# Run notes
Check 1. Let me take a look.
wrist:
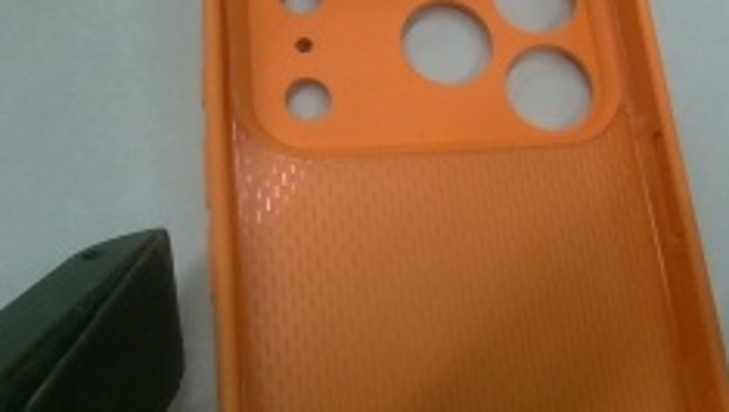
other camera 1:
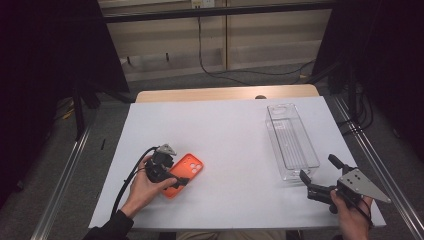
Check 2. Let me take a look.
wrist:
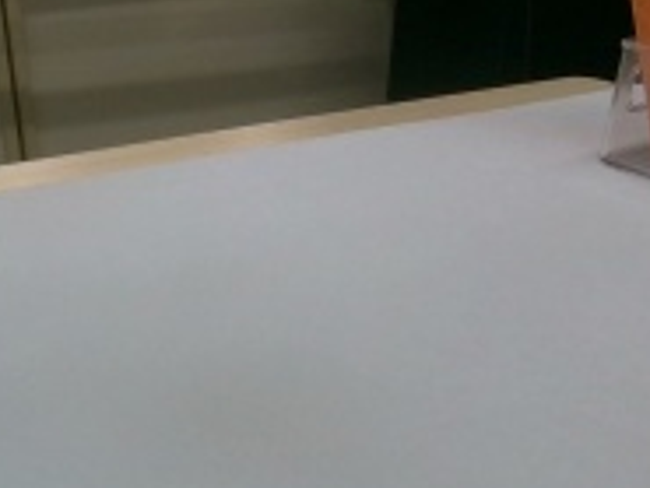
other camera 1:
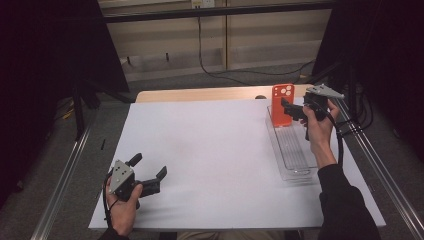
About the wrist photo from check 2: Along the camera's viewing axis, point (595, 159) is 50.2 centimeters out.
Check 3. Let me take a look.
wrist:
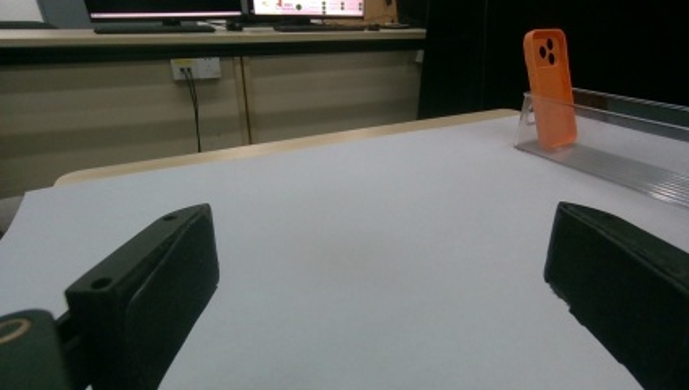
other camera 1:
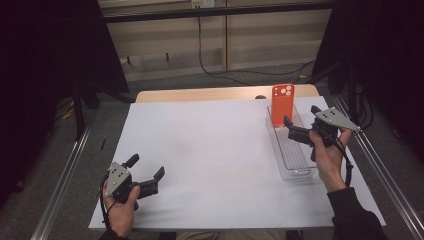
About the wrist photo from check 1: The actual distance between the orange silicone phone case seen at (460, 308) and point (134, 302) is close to 5.3 centimeters.
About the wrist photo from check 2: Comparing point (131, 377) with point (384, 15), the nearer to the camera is point (131, 377).
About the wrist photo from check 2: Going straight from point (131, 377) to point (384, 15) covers 177.1 centimeters.
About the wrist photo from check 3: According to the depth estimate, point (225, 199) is 34.0 centimeters from the camera.
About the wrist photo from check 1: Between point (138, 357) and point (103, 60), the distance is 6.2 centimeters.
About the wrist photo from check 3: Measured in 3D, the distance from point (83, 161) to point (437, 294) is 145.0 centimeters.
